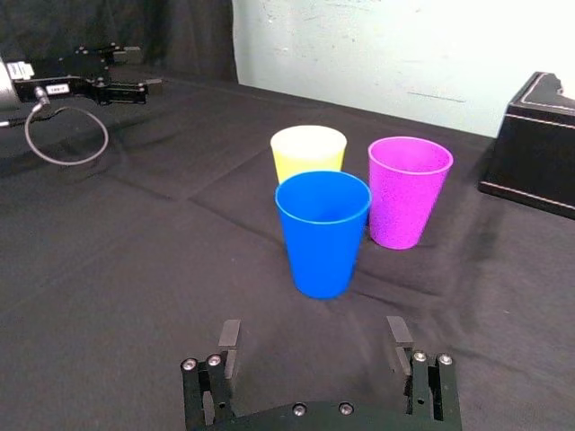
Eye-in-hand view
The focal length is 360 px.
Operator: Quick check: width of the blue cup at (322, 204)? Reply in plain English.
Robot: Edge to edge, the blue cup at (322, 204) spans 5.5 centimetres.
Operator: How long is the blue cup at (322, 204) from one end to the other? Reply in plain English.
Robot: Tip to tip, the blue cup at (322, 204) measures about 9.1 centimetres.
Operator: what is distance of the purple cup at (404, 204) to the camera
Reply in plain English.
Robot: The estimated depth of the purple cup at (404, 204) from the camera is 27.0 centimetres.
